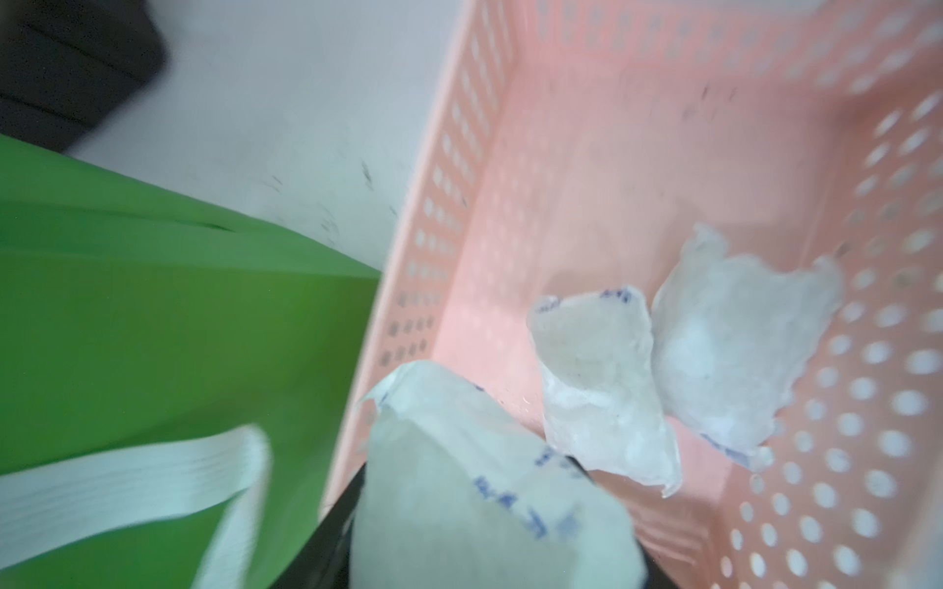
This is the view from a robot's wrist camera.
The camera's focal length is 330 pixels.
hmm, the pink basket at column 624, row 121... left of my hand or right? Right!
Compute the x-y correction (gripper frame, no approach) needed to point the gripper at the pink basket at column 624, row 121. Shift 9.8 centimeters to the right and 8.2 centimeters up.
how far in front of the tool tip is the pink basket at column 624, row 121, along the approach Looks like 16.9 centimeters.
